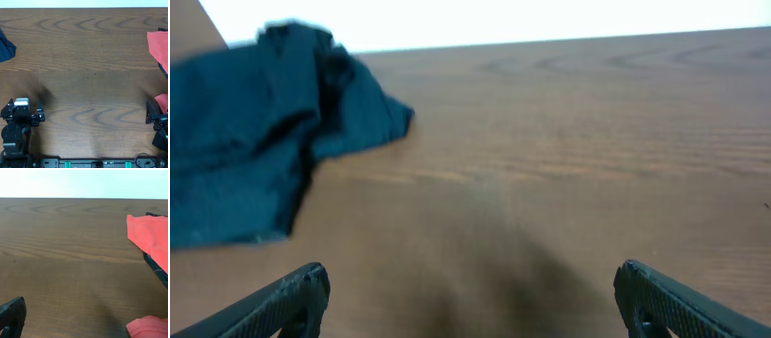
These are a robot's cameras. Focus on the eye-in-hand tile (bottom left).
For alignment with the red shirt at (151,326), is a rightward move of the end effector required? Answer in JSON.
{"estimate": true}
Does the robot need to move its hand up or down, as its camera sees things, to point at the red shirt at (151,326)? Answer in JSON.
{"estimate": "down"}
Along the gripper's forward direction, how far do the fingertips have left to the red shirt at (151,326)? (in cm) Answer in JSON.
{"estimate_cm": 7.6}
